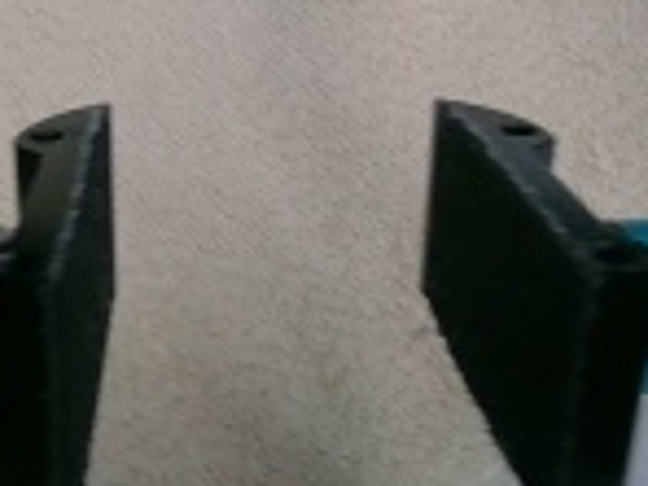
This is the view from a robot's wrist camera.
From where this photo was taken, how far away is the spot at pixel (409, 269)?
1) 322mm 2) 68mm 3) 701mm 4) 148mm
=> 4
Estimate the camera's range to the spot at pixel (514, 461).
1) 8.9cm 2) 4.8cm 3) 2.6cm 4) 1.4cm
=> 1
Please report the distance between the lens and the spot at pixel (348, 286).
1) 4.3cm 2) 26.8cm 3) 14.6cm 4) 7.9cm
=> 3
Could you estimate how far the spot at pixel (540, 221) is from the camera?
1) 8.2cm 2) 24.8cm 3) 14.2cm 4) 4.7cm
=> 1
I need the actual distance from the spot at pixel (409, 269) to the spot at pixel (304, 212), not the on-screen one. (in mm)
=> 19mm
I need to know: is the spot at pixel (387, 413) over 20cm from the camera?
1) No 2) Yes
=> 1
